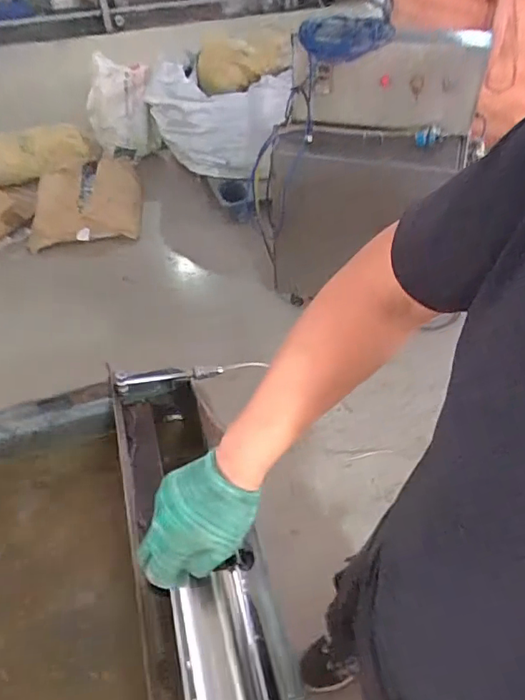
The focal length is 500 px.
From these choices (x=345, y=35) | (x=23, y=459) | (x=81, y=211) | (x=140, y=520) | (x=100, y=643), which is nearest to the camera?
(x=140, y=520)

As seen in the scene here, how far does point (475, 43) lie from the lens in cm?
159.8

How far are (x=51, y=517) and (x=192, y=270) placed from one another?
6.030ft

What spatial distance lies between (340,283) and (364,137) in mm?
1420

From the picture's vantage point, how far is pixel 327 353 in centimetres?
45.7

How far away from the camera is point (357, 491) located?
1.605 meters

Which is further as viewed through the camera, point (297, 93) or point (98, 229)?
point (98, 229)

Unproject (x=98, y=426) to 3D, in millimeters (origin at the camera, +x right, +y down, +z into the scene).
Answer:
(-296, 139, 907)

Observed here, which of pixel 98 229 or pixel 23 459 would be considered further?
pixel 98 229

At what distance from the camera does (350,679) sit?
3.946 ft

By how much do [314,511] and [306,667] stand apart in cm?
44.2

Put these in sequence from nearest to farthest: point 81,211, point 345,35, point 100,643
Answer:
1. point 100,643
2. point 345,35
3. point 81,211

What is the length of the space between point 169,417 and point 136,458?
15.4 cm

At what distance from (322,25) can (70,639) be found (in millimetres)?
1819

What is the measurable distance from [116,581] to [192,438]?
272mm

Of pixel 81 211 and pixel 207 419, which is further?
pixel 81 211

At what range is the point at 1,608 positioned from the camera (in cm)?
78.5

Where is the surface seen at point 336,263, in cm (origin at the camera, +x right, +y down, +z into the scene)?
(32.3, -37.5, 219.5)

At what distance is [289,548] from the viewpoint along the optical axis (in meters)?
1.520

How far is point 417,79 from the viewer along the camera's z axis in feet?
5.364

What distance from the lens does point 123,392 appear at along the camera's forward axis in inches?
32.36

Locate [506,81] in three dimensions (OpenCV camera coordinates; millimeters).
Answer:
(1167, -1289, 2416)

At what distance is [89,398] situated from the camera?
2.772 feet
